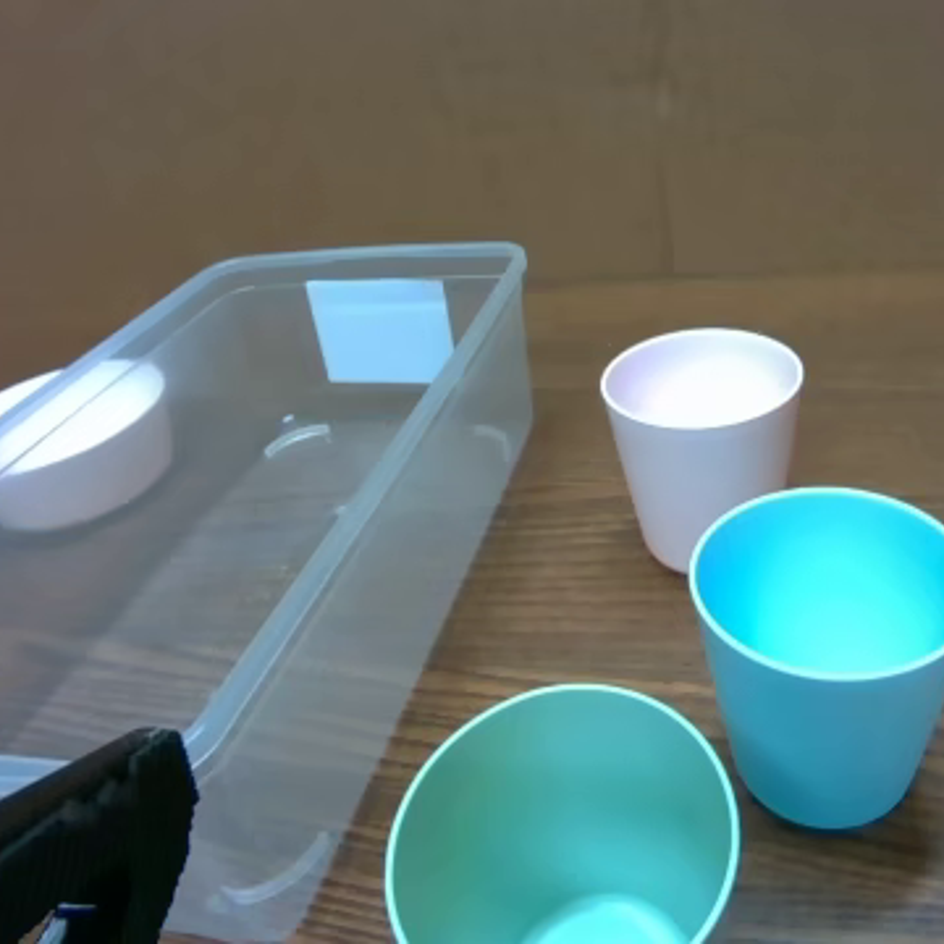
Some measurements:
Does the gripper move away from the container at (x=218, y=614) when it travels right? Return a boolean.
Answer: true
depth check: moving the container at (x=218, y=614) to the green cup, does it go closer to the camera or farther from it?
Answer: closer
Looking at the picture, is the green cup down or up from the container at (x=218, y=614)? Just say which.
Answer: down
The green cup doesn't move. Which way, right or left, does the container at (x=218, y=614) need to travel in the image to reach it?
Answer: right
